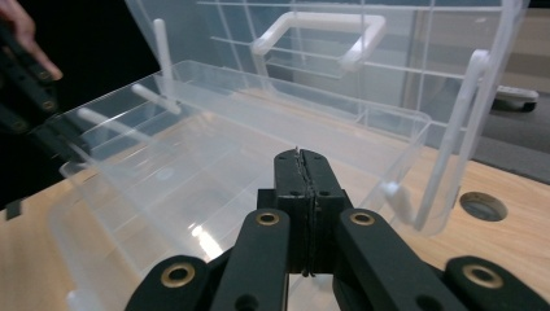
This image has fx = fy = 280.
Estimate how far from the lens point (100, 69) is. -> I'd estimate 62.9 cm.
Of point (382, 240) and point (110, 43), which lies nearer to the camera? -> That's point (382, 240).
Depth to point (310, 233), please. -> About 8.5 cm from the camera.
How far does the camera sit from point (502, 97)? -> 152.6 cm.
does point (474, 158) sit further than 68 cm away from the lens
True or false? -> true
